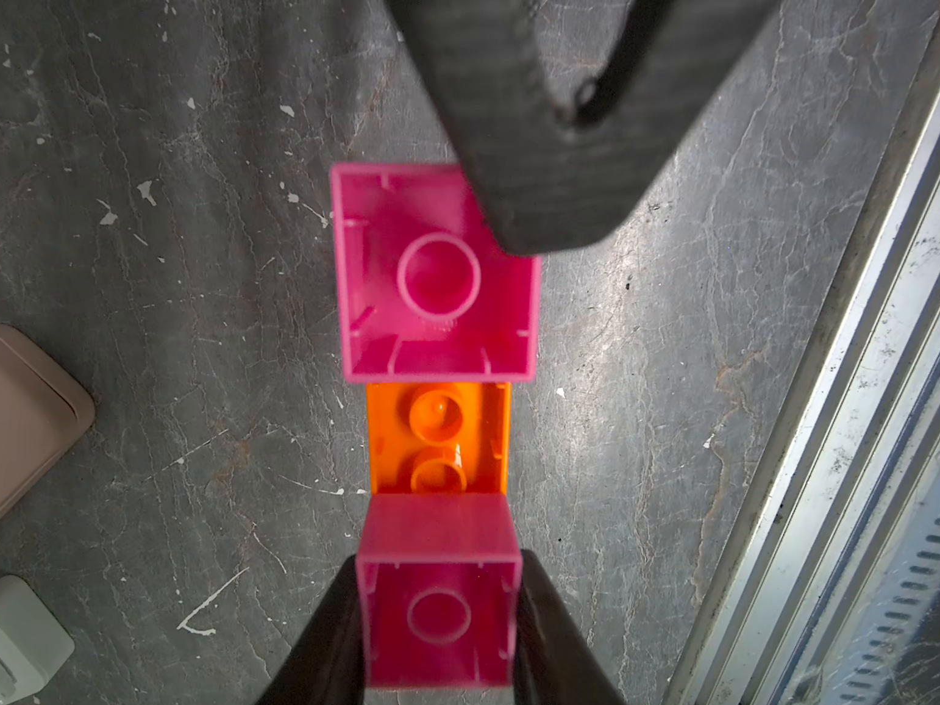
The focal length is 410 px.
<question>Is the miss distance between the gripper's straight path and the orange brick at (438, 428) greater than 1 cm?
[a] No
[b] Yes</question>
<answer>b</answer>
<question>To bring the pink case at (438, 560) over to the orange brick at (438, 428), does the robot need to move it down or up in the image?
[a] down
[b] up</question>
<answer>b</answer>
